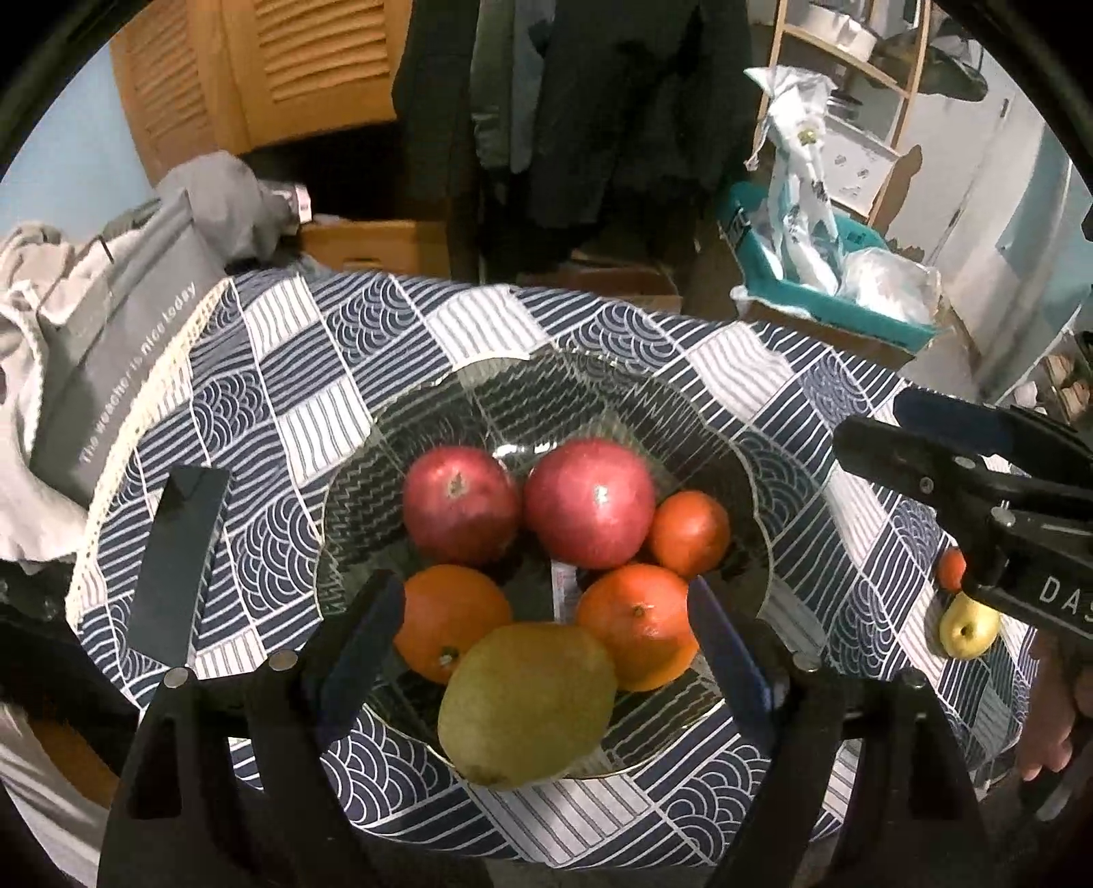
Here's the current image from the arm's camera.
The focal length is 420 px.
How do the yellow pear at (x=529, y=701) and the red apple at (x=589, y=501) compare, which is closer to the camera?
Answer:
The yellow pear.
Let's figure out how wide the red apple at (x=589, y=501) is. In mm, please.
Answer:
Around 65 millimetres.
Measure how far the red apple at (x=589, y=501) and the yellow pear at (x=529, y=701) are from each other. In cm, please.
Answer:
Around 9.4 centimetres.
